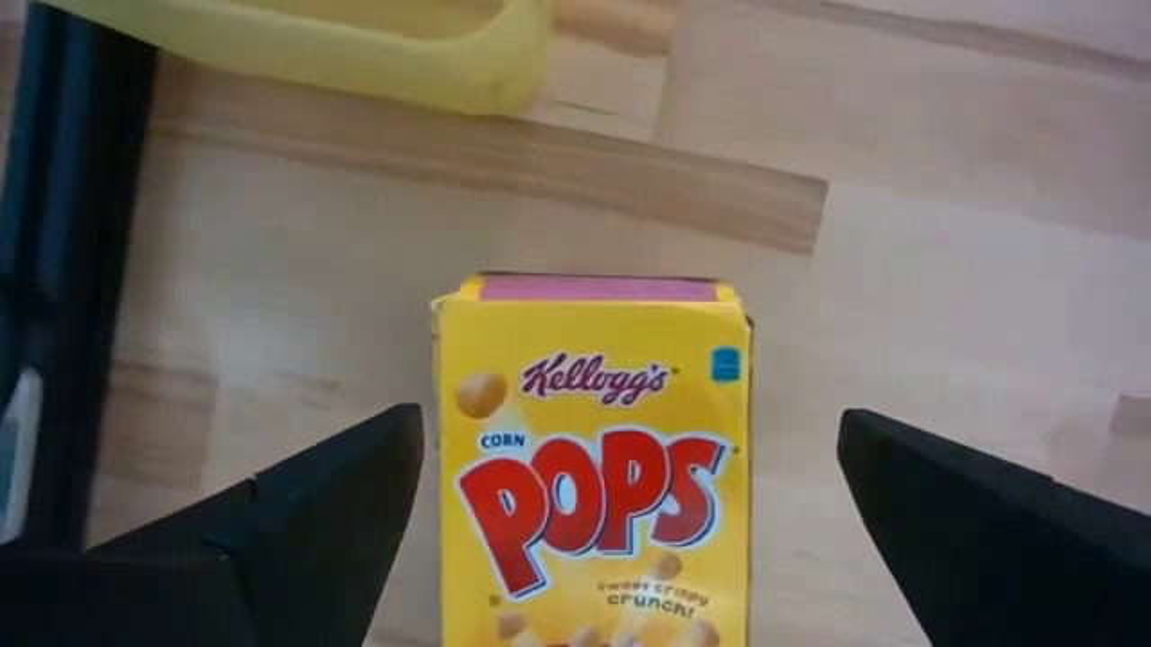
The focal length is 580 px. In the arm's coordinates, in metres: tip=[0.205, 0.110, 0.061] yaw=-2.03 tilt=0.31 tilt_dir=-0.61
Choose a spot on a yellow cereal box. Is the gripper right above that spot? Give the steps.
Yellow cereal box: pixel (590, 484)
Where the gripper would land: (620, 407)
Offset right in the image ≈ -0.007 m
Offset up in the image ≈ -0.018 m
Image right, in the arm's axes = (cos(yaw), sin(yaw)) = (cos(-2.03), sin(-2.03)) = (-0.443, -0.896)
Image up, in the arm's axes = (-sin(yaw), cos(yaw)) = (0.896, -0.443)
Move = offset right * image right + offset up * image up = -0.007 * (-0.443, -0.896) + (-0.018) * (0.896, -0.443) = (-0.013, 0.014) m
Goal = tip + move = (0.205, 0.110) + (-0.013, 0.014) = (0.192, 0.124) m
Distance to move = sqrt((-0.013)^2 + 0.014^2) = 0.019 m
Lined up (within 0.02 m)? 0.019 < 0.02, so yes
